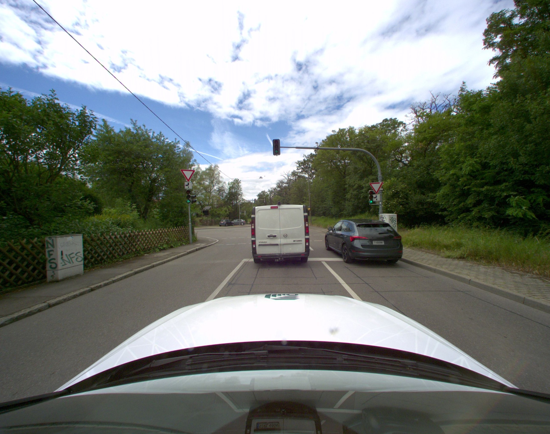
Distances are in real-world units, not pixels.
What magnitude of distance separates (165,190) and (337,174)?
24476mm

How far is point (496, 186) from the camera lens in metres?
9.32

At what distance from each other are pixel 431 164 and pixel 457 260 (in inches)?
466

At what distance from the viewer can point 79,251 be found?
5.56 metres

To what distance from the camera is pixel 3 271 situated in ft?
15.3

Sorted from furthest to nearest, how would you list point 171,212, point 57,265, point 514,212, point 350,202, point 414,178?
point 350,202 > point 414,178 > point 171,212 > point 514,212 > point 57,265

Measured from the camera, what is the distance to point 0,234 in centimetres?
470

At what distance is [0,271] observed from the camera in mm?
4292

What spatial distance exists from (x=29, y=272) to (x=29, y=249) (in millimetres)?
759

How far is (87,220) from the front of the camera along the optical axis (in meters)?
7.78

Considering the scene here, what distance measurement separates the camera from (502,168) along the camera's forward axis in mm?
8914

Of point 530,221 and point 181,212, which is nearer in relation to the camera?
point 530,221

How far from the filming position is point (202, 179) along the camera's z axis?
192ft

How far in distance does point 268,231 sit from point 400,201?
13.7m

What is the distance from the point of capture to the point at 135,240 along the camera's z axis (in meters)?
8.21

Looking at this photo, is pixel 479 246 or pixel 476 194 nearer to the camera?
pixel 479 246

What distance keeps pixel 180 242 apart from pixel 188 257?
3.39 metres

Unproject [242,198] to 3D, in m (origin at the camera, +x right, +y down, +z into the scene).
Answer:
(-11.50, -5.51, 64.84)

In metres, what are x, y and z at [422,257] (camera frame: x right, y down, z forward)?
(4.76, 1.38, 6.83)

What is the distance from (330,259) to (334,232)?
1508 mm

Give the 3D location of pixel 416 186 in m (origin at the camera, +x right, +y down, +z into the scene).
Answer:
(10.61, -2.21, 15.90)

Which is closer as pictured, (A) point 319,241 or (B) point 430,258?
(B) point 430,258

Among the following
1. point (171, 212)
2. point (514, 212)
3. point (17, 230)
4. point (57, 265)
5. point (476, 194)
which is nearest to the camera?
point (57, 265)
